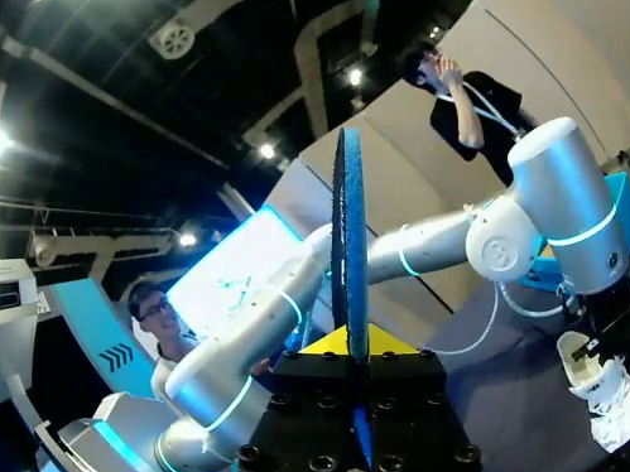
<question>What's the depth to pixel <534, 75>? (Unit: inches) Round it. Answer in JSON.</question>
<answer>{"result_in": 50}</answer>
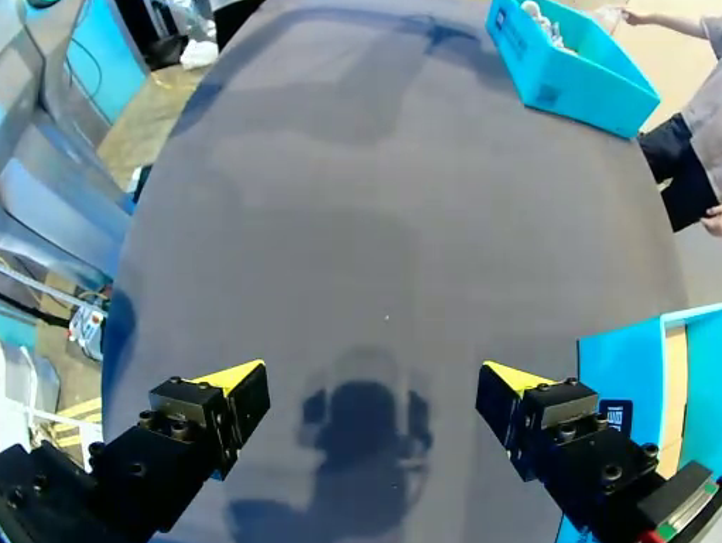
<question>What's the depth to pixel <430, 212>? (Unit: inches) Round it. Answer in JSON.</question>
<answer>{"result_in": 14}</answer>
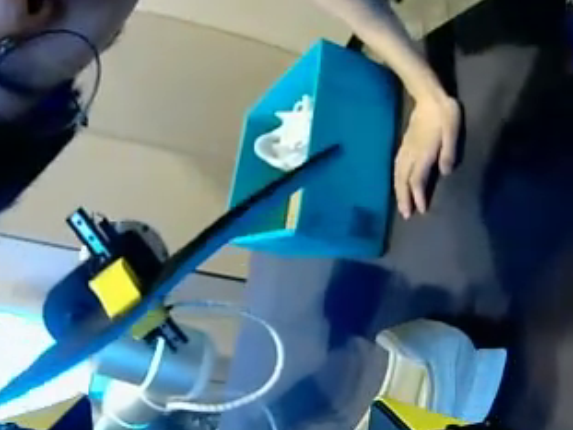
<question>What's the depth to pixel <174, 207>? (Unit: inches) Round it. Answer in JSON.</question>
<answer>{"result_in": 78}</answer>
